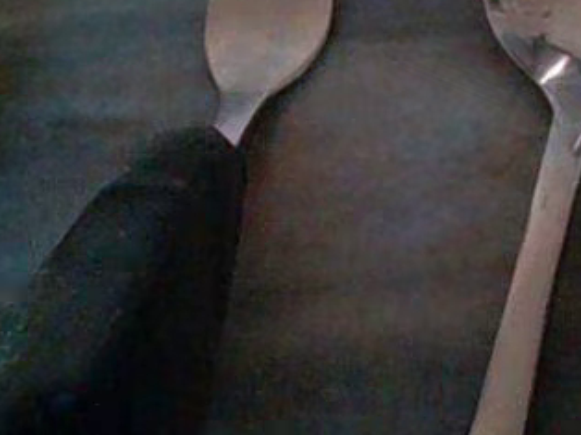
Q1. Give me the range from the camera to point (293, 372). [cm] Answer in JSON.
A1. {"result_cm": 9}

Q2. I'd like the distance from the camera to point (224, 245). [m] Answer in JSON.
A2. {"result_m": 0.09}

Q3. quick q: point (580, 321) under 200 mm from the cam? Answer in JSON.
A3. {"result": true}

